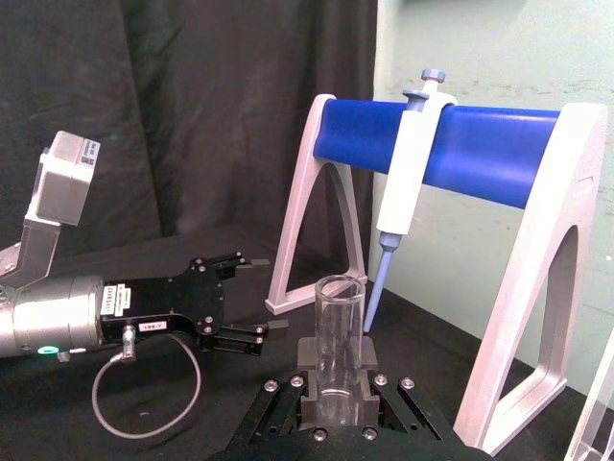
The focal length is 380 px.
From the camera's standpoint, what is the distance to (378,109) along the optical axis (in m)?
0.381

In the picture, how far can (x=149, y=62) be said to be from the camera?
622 mm

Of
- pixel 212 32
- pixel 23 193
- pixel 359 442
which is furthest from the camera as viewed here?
pixel 212 32

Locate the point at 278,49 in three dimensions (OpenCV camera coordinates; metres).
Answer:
(-0.053, -0.352, 0.728)

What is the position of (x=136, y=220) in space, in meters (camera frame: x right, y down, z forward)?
(-0.312, -0.020, 0.692)

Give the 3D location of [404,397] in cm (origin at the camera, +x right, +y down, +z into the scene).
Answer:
(3.5, 6.0, 13.5)

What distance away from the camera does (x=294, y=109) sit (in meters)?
0.785

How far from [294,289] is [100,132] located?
0.405 meters

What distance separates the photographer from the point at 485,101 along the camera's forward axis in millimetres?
670

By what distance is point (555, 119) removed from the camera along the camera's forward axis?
0.249 metres

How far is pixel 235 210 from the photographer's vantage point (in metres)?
0.800

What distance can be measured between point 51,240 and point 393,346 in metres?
0.370

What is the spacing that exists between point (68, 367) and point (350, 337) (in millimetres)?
393

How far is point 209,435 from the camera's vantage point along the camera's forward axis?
12.94 inches

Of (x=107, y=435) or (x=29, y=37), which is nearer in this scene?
(x=107, y=435)

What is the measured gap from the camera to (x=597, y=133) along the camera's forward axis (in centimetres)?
23.6

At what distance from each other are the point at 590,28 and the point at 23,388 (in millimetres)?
830

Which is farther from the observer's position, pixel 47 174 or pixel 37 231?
pixel 37 231

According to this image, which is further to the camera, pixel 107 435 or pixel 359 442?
pixel 107 435

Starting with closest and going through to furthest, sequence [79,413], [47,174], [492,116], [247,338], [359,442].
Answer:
[359,442], [47,174], [492,116], [247,338], [79,413]

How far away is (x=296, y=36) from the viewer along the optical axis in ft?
2.419

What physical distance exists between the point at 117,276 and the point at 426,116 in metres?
0.512

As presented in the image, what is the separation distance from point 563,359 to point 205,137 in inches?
25.10
